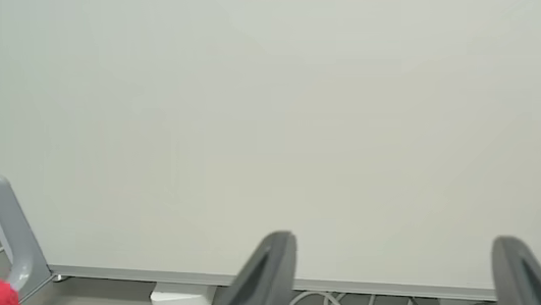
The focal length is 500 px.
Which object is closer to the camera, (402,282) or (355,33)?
(355,33)

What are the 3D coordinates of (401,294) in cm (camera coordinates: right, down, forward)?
(18.2, 20.2, 68.3)

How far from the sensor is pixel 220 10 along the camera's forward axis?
620 millimetres

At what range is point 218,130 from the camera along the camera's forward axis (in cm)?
68.4

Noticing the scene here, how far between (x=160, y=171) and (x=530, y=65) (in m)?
0.502

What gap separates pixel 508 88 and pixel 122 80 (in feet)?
1.558

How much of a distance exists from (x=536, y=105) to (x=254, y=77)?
331mm

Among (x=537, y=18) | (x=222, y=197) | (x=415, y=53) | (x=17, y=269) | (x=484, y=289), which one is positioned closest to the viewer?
(x=537, y=18)

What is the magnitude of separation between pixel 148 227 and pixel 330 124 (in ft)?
1.115

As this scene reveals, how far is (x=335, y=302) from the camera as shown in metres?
0.760

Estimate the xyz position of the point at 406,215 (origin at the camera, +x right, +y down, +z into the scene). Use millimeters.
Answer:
(172, 80, 632)

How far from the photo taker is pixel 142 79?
2.284 ft

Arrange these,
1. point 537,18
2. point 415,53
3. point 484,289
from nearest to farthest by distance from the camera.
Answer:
point 537,18, point 415,53, point 484,289

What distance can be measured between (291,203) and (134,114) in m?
0.231

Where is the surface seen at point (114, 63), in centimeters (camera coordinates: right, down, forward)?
(-18.7, -10.6, 70.1)

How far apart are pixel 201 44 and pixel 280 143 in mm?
145

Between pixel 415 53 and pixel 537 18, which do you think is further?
pixel 415 53

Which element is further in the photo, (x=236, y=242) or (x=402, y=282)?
(x=236, y=242)

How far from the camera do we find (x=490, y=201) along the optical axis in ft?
1.902

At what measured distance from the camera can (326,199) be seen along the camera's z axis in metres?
0.666

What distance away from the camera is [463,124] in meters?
0.559

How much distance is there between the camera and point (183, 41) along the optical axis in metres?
0.653

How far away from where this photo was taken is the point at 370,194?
0.640m
